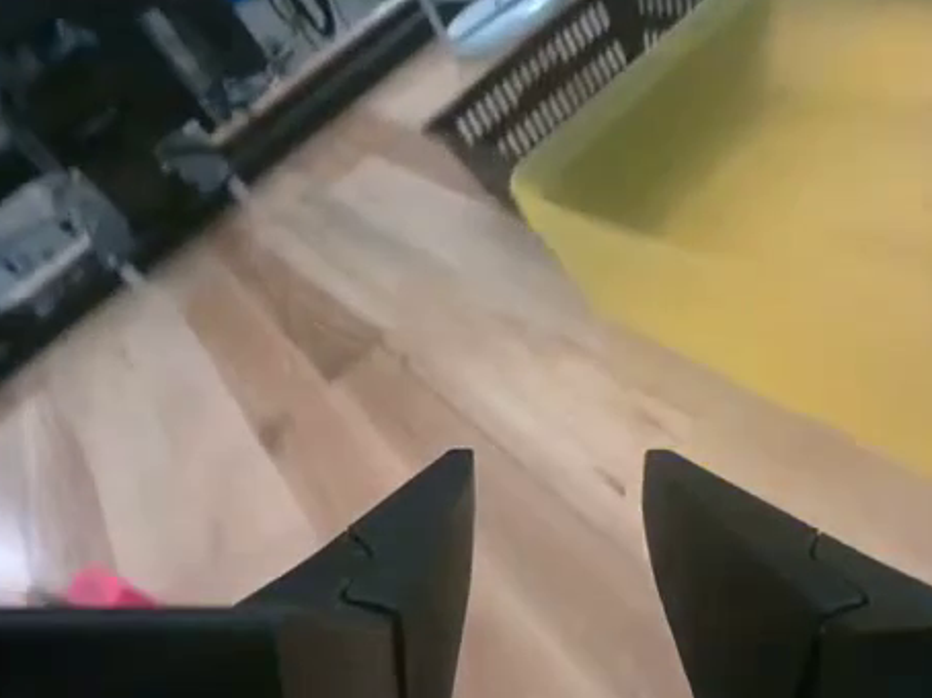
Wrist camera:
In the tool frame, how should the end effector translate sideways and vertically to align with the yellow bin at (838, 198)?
Right by 5.1 in / up by 0.9 in.
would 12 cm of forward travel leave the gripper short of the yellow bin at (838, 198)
Yes.
